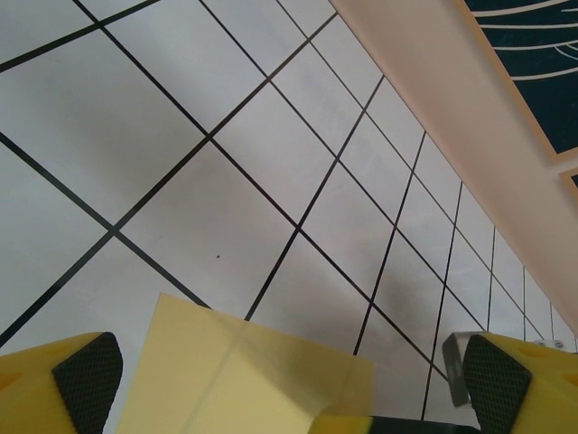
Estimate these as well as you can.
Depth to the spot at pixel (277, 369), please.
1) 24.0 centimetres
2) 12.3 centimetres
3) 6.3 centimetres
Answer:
1) 24.0 centimetres
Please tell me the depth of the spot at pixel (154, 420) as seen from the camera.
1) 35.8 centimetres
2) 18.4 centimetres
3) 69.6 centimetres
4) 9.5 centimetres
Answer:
2) 18.4 centimetres
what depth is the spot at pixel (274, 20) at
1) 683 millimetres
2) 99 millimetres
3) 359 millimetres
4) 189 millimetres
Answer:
3) 359 millimetres
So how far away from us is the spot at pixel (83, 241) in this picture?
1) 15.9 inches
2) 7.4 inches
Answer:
2) 7.4 inches
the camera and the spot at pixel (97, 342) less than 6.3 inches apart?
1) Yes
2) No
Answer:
1) Yes
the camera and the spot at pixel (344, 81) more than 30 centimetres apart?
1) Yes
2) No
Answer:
1) Yes
